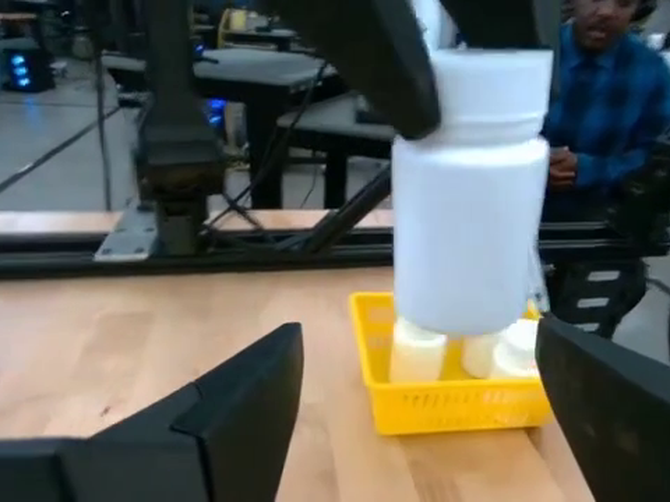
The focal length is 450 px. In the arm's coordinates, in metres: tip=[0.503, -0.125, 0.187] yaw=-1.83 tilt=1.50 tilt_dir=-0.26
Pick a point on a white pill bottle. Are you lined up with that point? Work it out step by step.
White pill bottle: pixel (469, 209)
Where the gripper would land if it went straight down: below the image
Offset right in the image: about 0.009 m
Offset up in the image: about 0.006 m
Image right, in the arm's axes = (cos(yaw), sin(yaw)) = (cos(-1.83), sin(-1.83)) = (-0.256, -0.967)
Image up, in the arm's axes = (-sin(yaw), cos(yaw)) = (0.967, -0.256)
Move = offset right * image right + offset up * image up = 0.009 * (-0.256, -0.967) + 0.006 * (0.967, -0.256) = (0.003, -0.010) m
Target = tip + move = (0.503, -0.125) + (0.003, -0.010) = (0.506, -0.135) m
Distance to move = sqrt(0.003^2 + (-0.010)^2) = 0.010 m
Lined up (within 0.02 m)? 0.010 < 0.02, so yes
